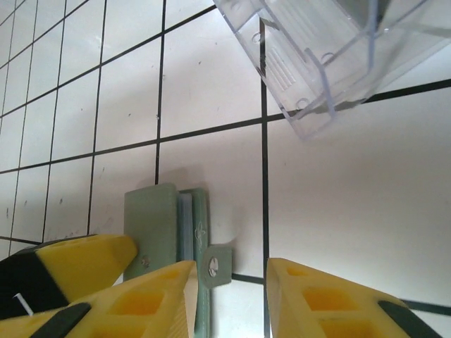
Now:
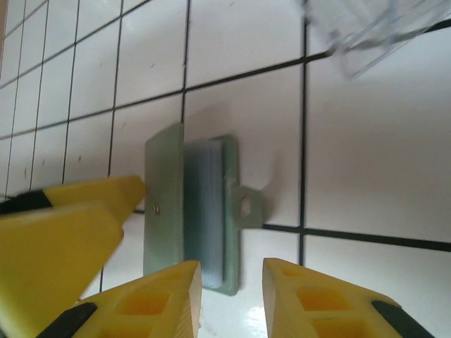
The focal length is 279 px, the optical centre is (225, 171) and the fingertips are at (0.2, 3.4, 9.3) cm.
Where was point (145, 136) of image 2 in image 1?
[123, 183]
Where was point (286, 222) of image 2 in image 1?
[252, 273]
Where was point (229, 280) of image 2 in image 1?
[201, 332]
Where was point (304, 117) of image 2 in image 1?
[265, 173]
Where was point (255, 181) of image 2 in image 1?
[223, 232]
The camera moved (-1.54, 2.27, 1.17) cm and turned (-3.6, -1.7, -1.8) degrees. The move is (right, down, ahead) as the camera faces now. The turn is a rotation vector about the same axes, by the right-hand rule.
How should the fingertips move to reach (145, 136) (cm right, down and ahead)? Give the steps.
Same point in image 1: (123, 183)
Lens distortion: small
Without the rotation = (123, 183) rotated by (3.6, 1.7, 1.8) degrees = (132, 162)
Shift in y = 162 − 136 = 26 px
Pixels from centre = 162 − 171 = -9 px
Depth = (focal length × move down − pixels from centre × move ahead) / shift = (279 × 2.27 − (-9) × 1.17) / 26 = (633.33 − (-10.53)) / 26 = 643.86 / 26 = 24.8 cm
Right of the camera = (x − centre x) × depth / focal length = (145 − 225) × 24.8 / 279 = -7.1 cm
Down from the camera = (y − centre y) × depth / focal length = (136 − 171) × 24.8 / 279 = -3.1 cm
From the fingertips = (right, down, depth) − fingertips = (-7.1, -3.1, 24.8) − (0.2, 3.4, 9.3) = (-7.3, -6.5, 15.5) cm
Would closing now pinch that exact spot? no
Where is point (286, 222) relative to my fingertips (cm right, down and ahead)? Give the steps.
Same point in image 1: (252, 273)
Lens distortion: small
Without the rotation = (252, 273) rotated by (3.6, 1.7, 1.8) degrees = (257, 255)
Shift in y = 255 − 222 = 33 px
Pixels from centre = 255 − 171 = 84 px
Depth = (focal length × move down − pixels from centre × move ahead) / shift = (279 × 2.27 − 84 × 1.17) / 33 = (633.33 − 98.28) / 33 = 535.05 / 33 = 16.2 cm
Right of the camera = (x − centre x) × depth / focal length = (286 − 225) × 16.2 / 279 = 3.5 cm
Down from the camera = (y − centre y) × depth / focal length = (222 − 171) × 16.2 / 279 = 3.0 cm
From the fingertips = (right, down, depth) − fingertips = (3.5, 3.0, 16.2) − (0.2, 3.4, 9.3) = (3.3, -0.4, 6.9) cm
Would closing now pinch that exact spot? no
